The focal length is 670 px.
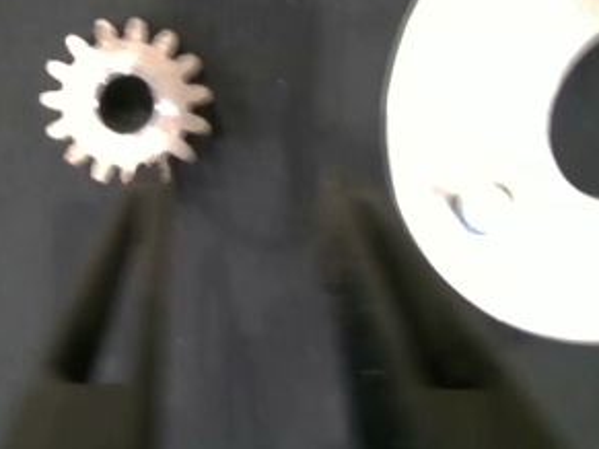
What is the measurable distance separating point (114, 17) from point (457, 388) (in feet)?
0.467

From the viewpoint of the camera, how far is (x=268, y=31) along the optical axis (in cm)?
18.9

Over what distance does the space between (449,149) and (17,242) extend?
0.131 meters

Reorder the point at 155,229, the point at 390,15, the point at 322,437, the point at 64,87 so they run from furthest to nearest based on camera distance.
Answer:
the point at 322,437, the point at 390,15, the point at 64,87, the point at 155,229

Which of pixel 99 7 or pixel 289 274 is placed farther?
pixel 289 274

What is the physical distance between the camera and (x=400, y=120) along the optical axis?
0.198m

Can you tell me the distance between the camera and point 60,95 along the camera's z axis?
170 mm

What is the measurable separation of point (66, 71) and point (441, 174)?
110 mm

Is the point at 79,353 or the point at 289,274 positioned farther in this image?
the point at 289,274

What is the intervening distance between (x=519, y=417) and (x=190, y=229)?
0.135 metres

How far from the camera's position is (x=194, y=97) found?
0.559ft

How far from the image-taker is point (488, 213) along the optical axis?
0.593 ft

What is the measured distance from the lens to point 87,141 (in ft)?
0.566

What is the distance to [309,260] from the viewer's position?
21.0 centimetres

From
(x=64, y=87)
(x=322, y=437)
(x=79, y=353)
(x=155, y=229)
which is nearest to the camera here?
(x=79, y=353)

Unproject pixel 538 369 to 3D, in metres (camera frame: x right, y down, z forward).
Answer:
(0.076, 0.047, 0.233)

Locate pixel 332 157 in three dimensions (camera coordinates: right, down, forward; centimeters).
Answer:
(0.9, -2.0, 20.2)

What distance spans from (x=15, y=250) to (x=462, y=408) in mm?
155

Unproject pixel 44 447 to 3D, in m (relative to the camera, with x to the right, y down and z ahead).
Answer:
(-0.027, 0.024, 0.068)

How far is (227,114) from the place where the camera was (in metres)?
0.193

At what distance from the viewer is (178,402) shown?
21.7cm

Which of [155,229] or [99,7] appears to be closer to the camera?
[155,229]

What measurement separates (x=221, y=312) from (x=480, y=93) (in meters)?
0.100
